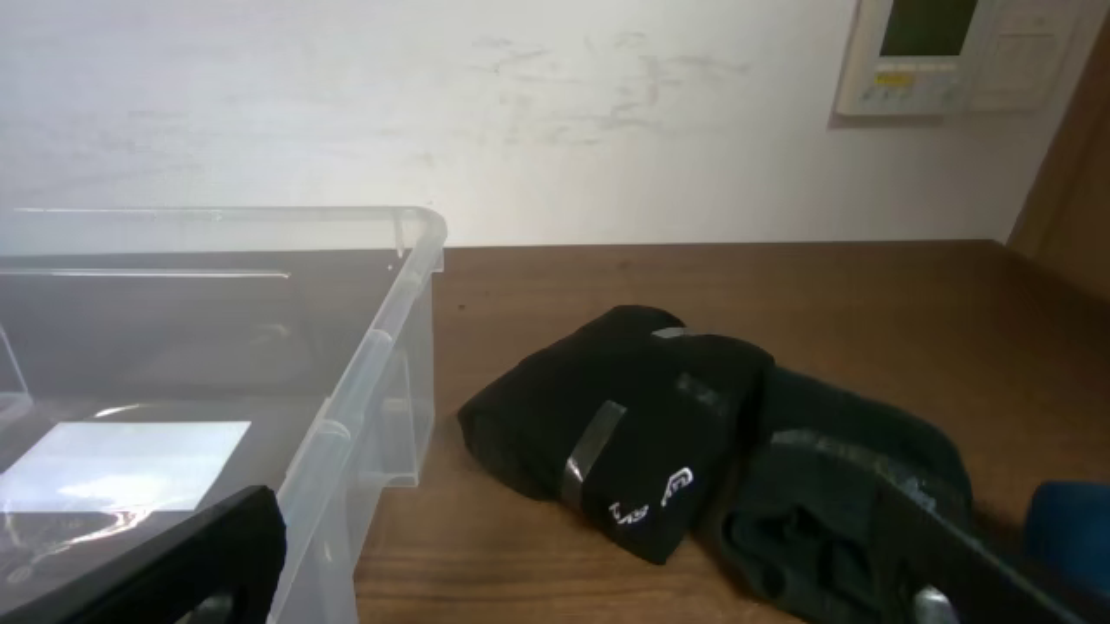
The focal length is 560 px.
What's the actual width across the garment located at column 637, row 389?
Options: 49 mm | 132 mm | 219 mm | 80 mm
132 mm

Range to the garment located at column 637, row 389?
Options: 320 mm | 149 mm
320 mm

